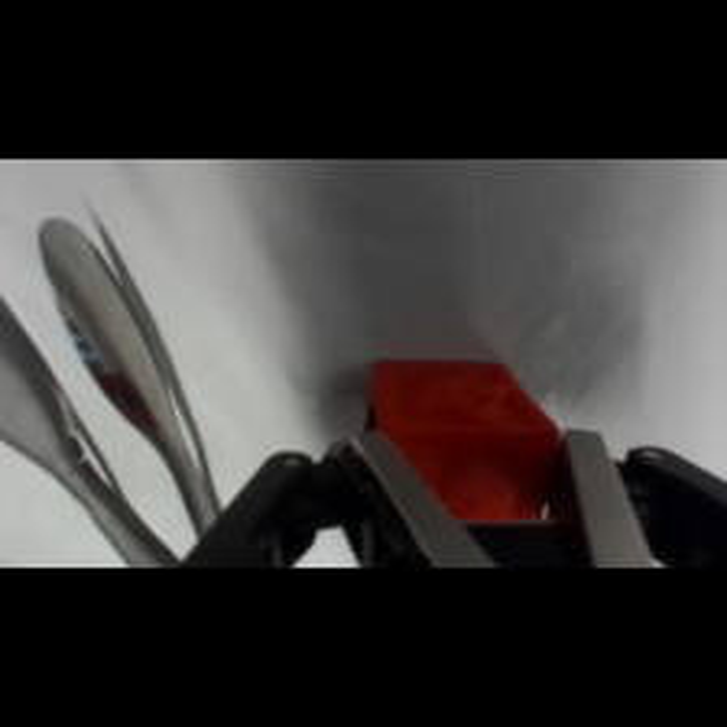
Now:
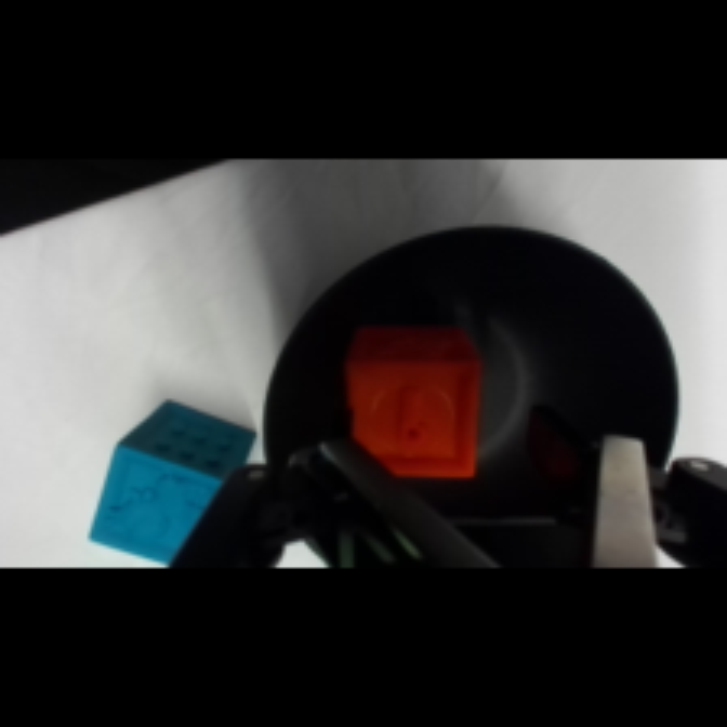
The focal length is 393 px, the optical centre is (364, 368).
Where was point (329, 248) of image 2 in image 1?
out of view
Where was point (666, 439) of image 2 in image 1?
out of view
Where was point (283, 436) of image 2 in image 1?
out of view
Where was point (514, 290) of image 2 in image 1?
out of view
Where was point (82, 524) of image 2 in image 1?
out of view
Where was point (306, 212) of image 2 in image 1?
out of view
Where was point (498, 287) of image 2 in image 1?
out of view
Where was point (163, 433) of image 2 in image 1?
out of view
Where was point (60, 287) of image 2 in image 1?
out of view
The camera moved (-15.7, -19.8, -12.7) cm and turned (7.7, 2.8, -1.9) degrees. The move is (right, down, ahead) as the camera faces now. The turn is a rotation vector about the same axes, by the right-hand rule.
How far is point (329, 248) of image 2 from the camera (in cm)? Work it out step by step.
Same point in image 1: out of view, so can't triangulate
Depth by eye: about 20.3 cm
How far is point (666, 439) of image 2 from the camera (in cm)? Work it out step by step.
Same point in image 1: out of view, so can't triangulate
Depth by eye: about 17.2 cm
